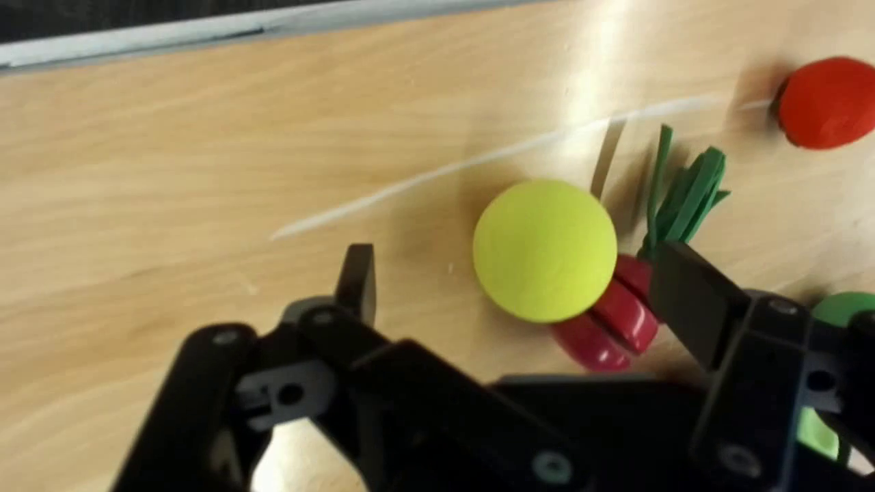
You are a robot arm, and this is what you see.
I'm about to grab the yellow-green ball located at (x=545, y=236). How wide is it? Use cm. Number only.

5.7

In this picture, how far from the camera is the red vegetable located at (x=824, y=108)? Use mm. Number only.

242

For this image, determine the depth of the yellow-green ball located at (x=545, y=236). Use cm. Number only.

19.0

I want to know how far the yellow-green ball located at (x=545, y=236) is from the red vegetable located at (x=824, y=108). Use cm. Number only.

16.8

